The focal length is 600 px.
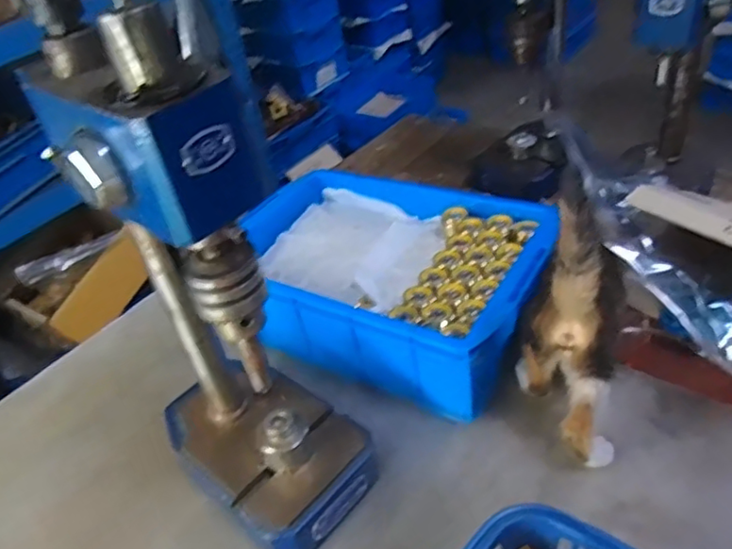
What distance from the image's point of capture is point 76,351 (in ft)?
2.715

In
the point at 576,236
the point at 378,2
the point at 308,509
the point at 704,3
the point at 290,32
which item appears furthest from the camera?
the point at 378,2

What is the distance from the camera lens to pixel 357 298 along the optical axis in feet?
2.089

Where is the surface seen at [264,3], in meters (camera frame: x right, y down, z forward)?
(-0.299, -0.800, 1.764)

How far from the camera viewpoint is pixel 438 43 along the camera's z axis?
245.3cm

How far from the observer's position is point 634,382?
0.577 metres

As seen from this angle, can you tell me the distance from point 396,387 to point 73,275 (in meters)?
0.947

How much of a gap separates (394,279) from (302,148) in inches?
52.16

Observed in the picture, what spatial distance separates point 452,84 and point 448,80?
0.022 metres

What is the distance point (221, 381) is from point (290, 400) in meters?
0.066

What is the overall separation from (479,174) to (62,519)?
26.99 inches

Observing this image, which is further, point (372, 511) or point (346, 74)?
point (346, 74)

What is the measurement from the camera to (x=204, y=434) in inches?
21.98

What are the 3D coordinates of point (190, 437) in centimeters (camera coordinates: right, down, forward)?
(-16.5, 15.2, 56.0)

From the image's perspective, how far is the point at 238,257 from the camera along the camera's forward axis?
38.3 centimetres

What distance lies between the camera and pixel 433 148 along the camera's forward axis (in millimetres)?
1093

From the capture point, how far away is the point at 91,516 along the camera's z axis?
21.95 inches

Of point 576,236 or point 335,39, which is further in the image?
point 335,39

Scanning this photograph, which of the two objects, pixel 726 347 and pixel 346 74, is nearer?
pixel 726 347

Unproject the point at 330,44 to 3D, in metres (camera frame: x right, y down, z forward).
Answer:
(-0.112, -0.725, 1.888)

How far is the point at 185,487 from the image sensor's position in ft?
1.796

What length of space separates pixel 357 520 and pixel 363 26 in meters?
1.955

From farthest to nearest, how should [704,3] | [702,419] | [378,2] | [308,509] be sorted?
[378,2]
[704,3]
[702,419]
[308,509]
